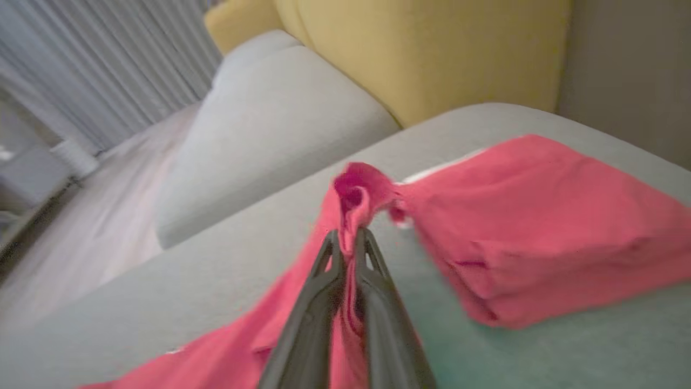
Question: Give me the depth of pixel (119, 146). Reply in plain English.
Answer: The distance from the camera to pixel (119, 146) is 290.7 cm.

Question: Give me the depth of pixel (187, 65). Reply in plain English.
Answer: The distance from the camera to pixel (187, 65) is 284.7 cm.

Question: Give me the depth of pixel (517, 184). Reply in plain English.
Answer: The distance from the camera to pixel (517, 184) is 17.4 cm.

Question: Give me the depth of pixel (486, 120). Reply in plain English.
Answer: The distance from the camera to pixel (486, 120) is 33.5 cm.

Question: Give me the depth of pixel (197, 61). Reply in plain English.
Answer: The distance from the camera to pixel (197, 61) is 285.6 cm.

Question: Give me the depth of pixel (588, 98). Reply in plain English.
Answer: The distance from the camera to pixel (588, 98) is 46.0 cm.

